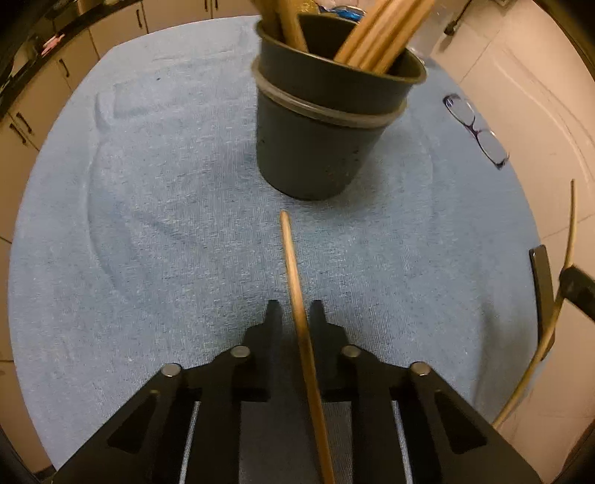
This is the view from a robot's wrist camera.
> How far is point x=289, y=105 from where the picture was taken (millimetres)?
Around 82 mm
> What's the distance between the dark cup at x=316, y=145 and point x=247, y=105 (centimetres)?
Around 11.8 cm
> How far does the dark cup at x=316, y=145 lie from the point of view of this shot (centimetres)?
Around 10.1 cm
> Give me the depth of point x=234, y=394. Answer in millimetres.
Around 61 mm
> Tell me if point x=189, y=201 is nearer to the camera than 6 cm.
Nope
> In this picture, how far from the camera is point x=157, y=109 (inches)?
Around 6.3 in
